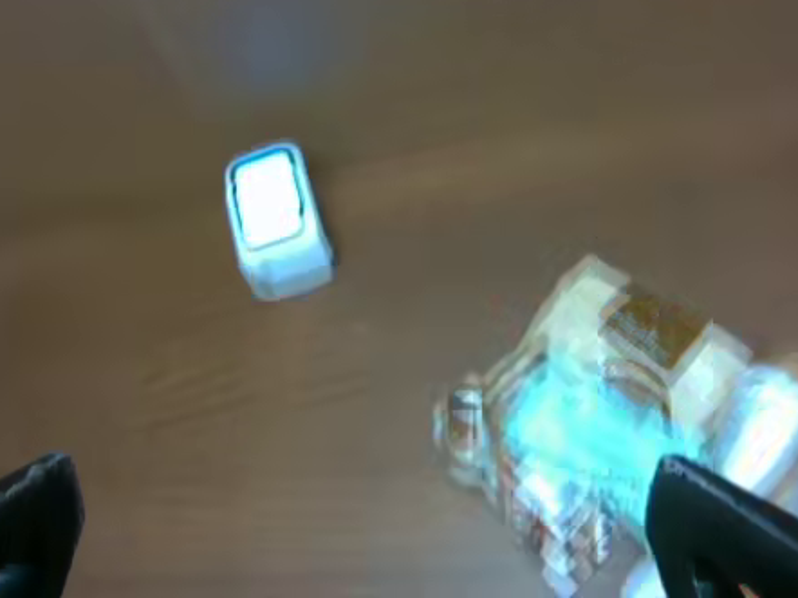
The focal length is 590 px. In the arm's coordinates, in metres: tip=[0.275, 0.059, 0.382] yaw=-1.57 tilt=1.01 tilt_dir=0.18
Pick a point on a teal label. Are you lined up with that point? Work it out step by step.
Teal label: pixel (584, 421)
Where the gripper would land if lowered straight down: below the image
Error right in the image ≈ 0.068 m
Error up in the image ≈ 0.113 m
Image right, in the arm's axes = (cos(yaw), sin(yaw)) = (cos(-1.57), sin(-1.57)) = (0.001, -1.000)
Image up, in the arm's axes = (-sin(yaw), cos(yaw)) = (1.000, 0.001)
Move = error right × image right + error up × image up = 0.068 × (0.001, -1.000) + 0.113 × (1.000, 0.001) = (0.113, -0.068) m
Target = tip + move = (0.275, 0.059) + (0.113, -0.068) = (0.388, -0.009) m
Distance to move = √(0.113² + (-0.068)²) = 0.132 m
Lined up (within 0.02 m)? 0.132 ≥ 0.02, so no
